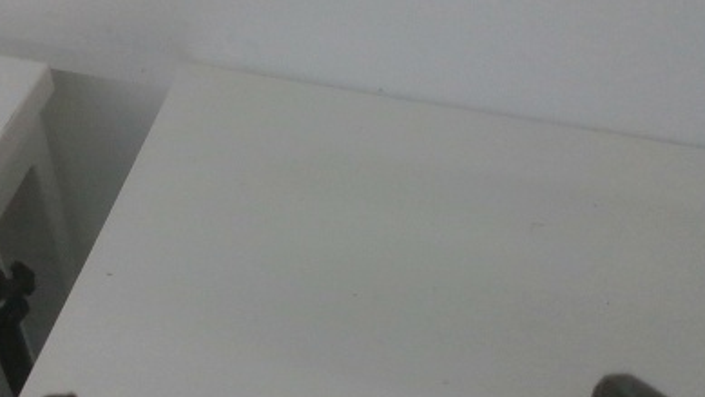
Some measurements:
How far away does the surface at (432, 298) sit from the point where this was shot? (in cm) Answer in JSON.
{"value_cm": 52.5}

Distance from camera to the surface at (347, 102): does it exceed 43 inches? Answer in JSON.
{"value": false}

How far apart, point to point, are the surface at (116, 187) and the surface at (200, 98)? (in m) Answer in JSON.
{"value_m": 0.181}

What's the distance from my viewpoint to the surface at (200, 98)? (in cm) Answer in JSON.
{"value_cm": 64.9}

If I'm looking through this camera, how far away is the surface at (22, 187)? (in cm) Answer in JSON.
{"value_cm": 68.1}

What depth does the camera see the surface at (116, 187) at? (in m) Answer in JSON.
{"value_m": 0.779}

